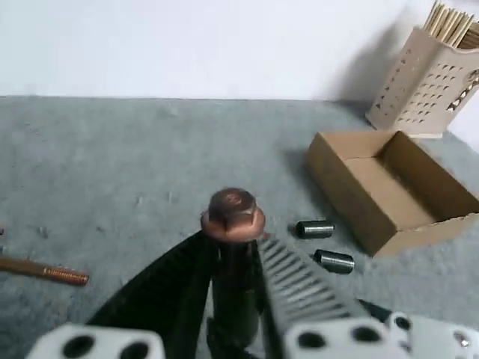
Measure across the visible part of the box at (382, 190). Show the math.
Real span ≈ 18.0 cm
Opposite edges: (318, 134), (439, 240)
Span in the image = √((439 − 318)² + (240 − 134)²) = 161 px
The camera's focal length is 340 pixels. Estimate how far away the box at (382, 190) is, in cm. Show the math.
Depth = focal length × real span ÷ span in the image = 340 × 18.0 ÷ 161 = 38.0 cm
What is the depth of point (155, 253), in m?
0.287
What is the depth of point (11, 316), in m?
0.224
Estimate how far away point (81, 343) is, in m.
0.071
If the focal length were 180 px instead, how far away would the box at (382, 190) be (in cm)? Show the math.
Depth = focal length × real span ÷ span in the image = 180 × 18.0 ÷ 161 = 20.1 cm
